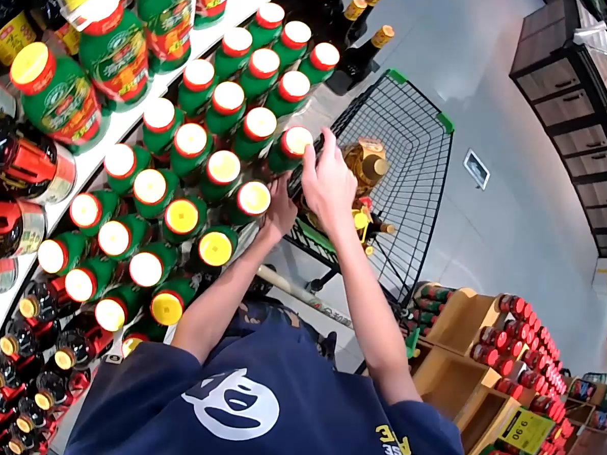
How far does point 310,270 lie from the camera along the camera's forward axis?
165.8 cm

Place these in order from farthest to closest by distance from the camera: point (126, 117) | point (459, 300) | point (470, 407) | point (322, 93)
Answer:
1. point (459, 300)
2. point (470, 407)
3. point (322, 93)
4. point (126, 117)

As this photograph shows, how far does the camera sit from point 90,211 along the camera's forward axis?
405 mm

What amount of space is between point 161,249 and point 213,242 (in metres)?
0.095

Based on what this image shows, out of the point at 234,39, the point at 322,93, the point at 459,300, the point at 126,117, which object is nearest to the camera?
the point at 126,117

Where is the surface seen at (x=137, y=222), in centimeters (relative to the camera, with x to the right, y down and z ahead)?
(-27.9, -0.6, 47.7)

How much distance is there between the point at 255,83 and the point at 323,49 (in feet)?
0.487

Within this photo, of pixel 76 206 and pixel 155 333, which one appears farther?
pixel 155 333

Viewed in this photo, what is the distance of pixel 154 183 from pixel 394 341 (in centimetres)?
42.9

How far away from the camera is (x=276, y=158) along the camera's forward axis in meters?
0.556

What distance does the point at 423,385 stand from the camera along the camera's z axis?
1267mm

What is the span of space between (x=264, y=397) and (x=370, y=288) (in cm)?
23.8

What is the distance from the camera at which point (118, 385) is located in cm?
24.3

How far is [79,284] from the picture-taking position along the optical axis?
15.61 inches

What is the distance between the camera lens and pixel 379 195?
1.323m

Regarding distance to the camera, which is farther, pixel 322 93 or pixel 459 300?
pixel 459 300

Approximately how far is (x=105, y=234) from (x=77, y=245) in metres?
0.093

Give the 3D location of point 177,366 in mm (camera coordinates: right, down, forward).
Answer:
(-135, 154, 299)

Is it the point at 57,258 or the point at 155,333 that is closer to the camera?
the point at 57,258

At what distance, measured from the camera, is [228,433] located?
21.7 centimetres

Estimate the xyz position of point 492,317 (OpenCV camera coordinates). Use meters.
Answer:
(0.896, 0.441, 1.258)

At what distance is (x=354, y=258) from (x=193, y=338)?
26.0cm

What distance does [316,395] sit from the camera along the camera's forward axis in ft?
1.046
